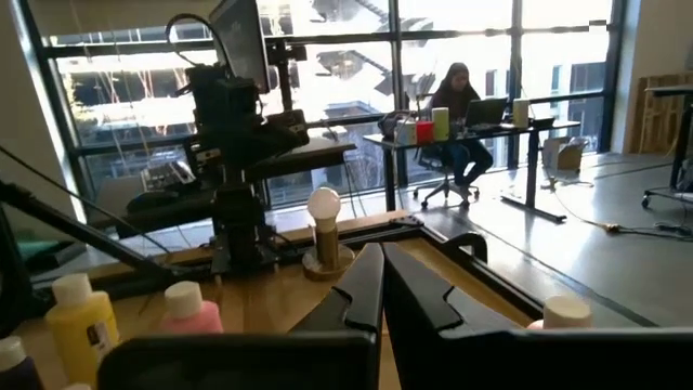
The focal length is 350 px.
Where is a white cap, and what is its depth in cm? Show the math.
Pixel: (181, 294)
Edge pixels: (180, 281), (186, 317)
Apparent size = sqrt((186 - 180)^2 + (317 - 281)^2) = 36 px
Physical size ≈ 3.2 cm
Depth = focal length * physical size / apparent size = 350 * 3.2 / 36 = 31.1 cm
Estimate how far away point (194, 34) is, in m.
3.164
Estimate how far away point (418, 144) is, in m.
2.369
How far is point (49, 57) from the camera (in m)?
2.937
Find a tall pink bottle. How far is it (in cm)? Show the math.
Pixel: (191, 317)
Edge pixels: (167, 307), (218, 307)
Apparent size = 218 - 167 = 51 px
Physical size ≈ 4.2 cm
Depth = focal length * physical size / apparent size = 350 * 4.2 / 51 = 28.8 cm
